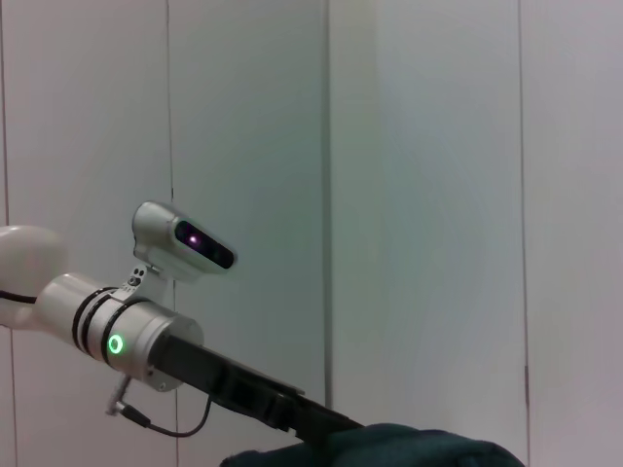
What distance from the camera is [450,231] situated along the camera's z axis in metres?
0.783

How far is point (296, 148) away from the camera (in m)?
1.358

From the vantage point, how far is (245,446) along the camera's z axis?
1.403 m

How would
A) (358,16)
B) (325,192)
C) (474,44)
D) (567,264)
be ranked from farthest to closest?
(325,192) → (358,16) → (474,44) → (567,264)

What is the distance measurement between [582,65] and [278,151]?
875 millimetres

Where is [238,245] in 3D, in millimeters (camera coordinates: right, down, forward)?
(-185, 23, 1362)

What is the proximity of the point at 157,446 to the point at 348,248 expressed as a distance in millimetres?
654

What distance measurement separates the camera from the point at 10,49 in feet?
4.223

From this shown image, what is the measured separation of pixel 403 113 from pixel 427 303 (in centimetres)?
28.4

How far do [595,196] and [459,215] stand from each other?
227 millimetres

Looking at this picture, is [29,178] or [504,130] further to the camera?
[29,178]

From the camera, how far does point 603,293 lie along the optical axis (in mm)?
539

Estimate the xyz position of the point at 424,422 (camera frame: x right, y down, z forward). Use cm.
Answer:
(16.0, 28.1, 88.8)

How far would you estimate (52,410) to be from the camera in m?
1.351

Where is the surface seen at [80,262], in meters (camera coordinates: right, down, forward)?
(-0.536, 0.060, 1.338)

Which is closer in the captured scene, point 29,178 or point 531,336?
point 531,336

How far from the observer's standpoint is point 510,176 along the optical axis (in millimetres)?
657

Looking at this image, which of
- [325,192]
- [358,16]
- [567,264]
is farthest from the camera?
[325,192]

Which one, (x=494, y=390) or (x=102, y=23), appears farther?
(x=102, y=23)

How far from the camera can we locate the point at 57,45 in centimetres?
129.4

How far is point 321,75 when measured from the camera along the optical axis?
1341 millimetres

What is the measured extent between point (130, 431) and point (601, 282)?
1158mm

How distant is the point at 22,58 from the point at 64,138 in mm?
189
